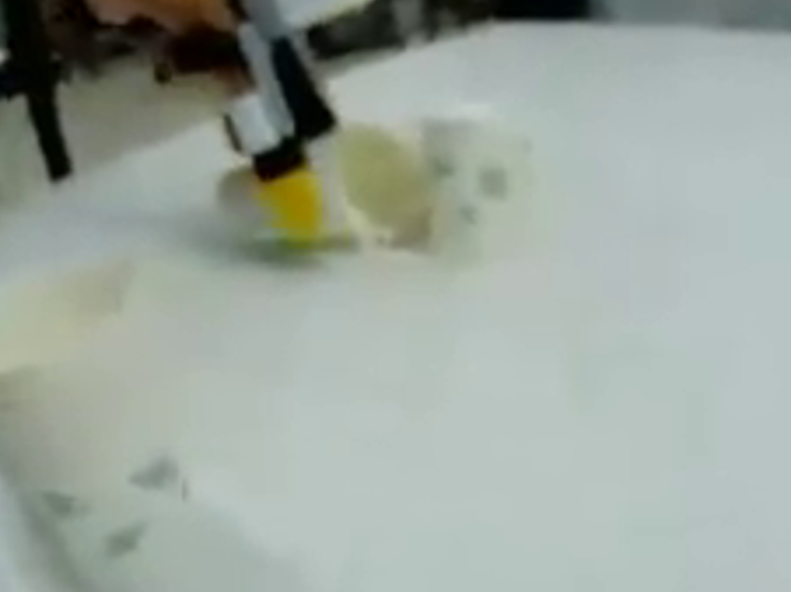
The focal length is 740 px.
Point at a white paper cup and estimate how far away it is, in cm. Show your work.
Position in the image: (477, 159)
Edges: (473, 108), (485, 255)
Apparent size = √((485 − 473)² + (255 − 108)²) = 147 px
Physical size ≈ 8.5 cm
Distance = focal length × physical size / apparent size = 740 × 8.5 / 147 = 42.8 cm
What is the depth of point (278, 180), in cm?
42.2
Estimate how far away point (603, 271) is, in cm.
38.8
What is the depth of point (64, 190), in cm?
71.6
